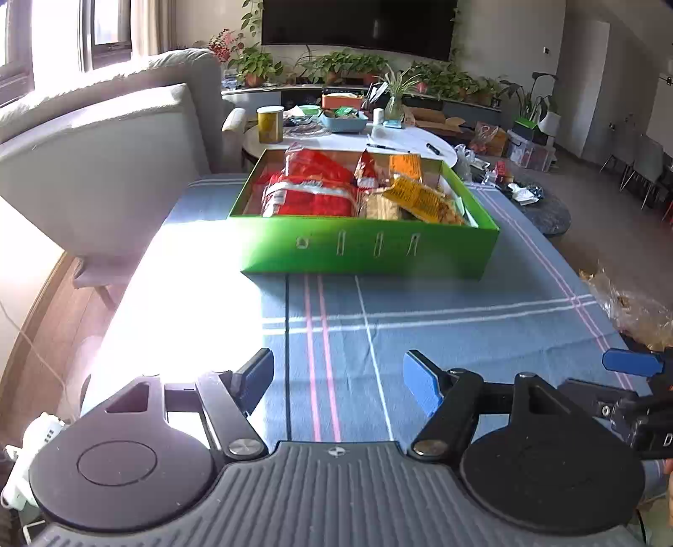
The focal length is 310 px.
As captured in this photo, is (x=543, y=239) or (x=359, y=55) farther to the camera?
(x=359, y=55)

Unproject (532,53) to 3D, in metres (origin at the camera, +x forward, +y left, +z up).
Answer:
(2.114, -2.010, 2.344)

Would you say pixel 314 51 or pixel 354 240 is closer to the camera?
pixel 354 240

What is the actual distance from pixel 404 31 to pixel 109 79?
248.0cm

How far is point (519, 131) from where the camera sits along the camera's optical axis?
2219 mm

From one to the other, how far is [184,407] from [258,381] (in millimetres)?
33

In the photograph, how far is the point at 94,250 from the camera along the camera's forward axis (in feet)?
2.30

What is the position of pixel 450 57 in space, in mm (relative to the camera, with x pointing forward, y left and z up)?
(2150, -1007, 1986)

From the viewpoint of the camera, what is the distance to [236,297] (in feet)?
0.97

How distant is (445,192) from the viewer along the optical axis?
1.429ft

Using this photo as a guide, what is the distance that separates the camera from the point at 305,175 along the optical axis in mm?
372

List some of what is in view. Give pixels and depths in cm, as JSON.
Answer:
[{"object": "blue striped tablecloth", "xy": [421, 320], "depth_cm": 28.7}, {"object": "grey sofa", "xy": [105, 139], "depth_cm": 39.9}, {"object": "green box", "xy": [366, 248], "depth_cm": 30.5}]

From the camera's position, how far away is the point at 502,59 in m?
2.16

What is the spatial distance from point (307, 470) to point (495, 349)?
0.26 metres

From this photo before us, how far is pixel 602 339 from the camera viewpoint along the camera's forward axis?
0.882 ft

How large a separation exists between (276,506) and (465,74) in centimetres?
304.6

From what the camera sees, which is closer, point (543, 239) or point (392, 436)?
point (392, 436)

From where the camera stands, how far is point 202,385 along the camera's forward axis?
0.286 feet
